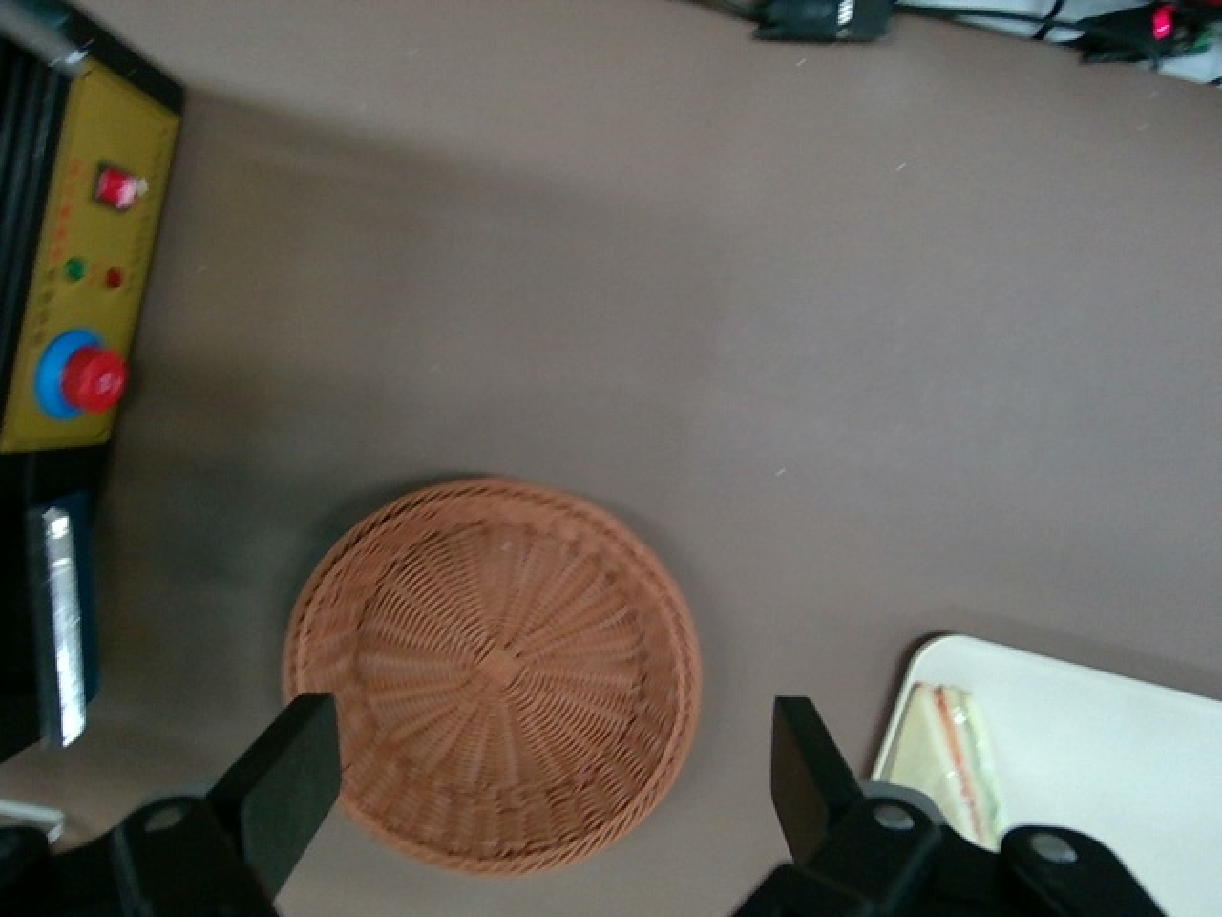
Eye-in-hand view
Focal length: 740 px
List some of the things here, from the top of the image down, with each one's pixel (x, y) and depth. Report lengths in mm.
yellow black control box: [96, 176], 444 mm
round brown wicker basket: [514, 675], 559 mm
white tray: [1131, 765], 585 mm

